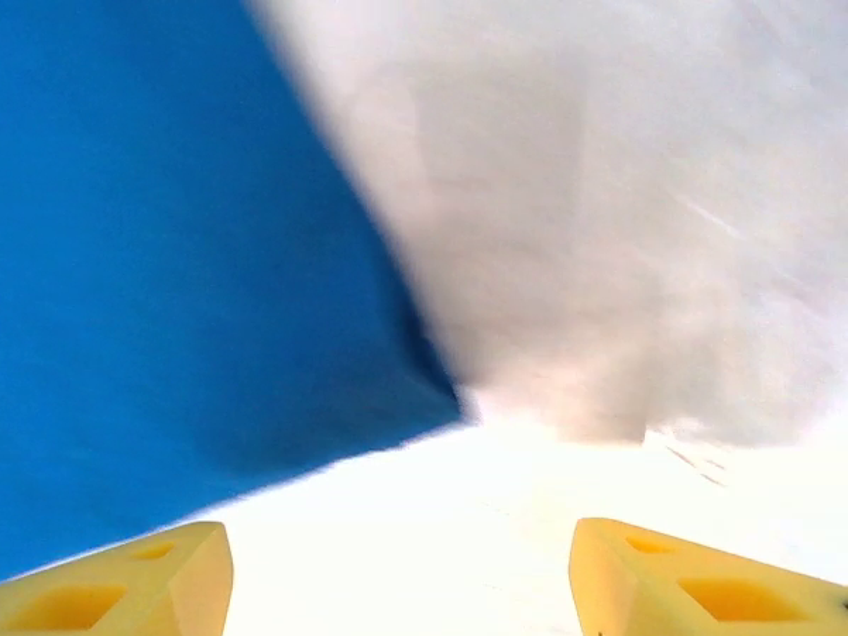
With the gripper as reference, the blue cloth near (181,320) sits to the left.
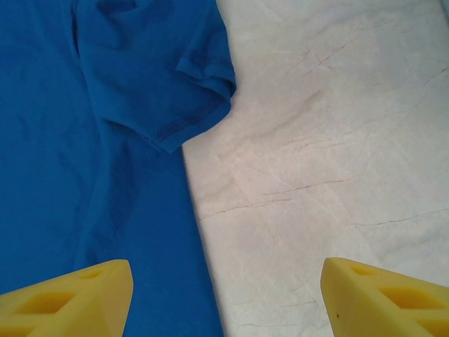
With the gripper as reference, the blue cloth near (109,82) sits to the left.
